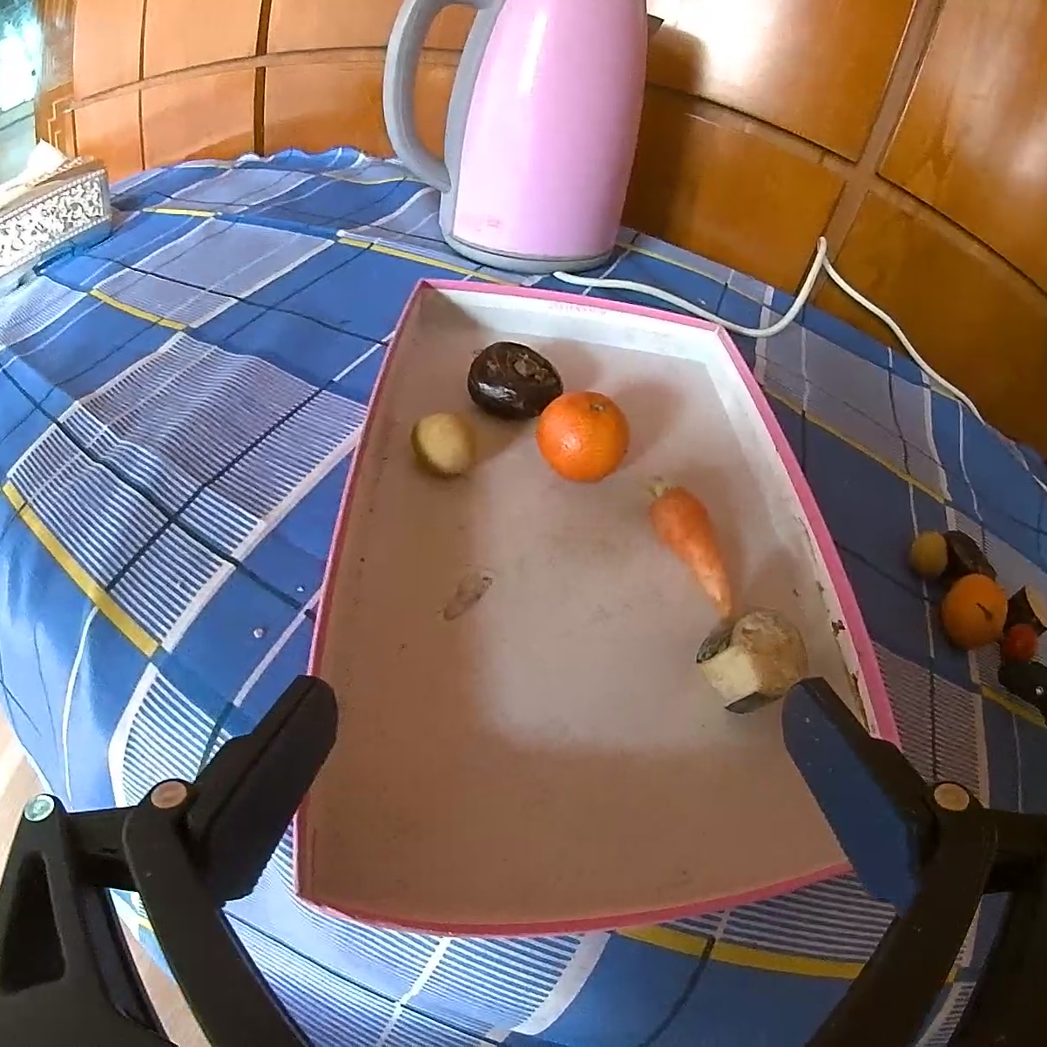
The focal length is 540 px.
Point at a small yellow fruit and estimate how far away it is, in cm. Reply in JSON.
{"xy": [442, 443], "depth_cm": 20.5}
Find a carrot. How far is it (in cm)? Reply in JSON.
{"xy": [692, 544], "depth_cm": 20.6}
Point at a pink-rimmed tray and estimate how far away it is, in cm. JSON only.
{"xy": [780, 456], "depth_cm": 23.5}
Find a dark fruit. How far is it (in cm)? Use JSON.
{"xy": [515, 377], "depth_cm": 23.7}
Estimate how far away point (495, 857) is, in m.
0.131
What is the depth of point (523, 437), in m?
0.242
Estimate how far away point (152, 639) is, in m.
0.147
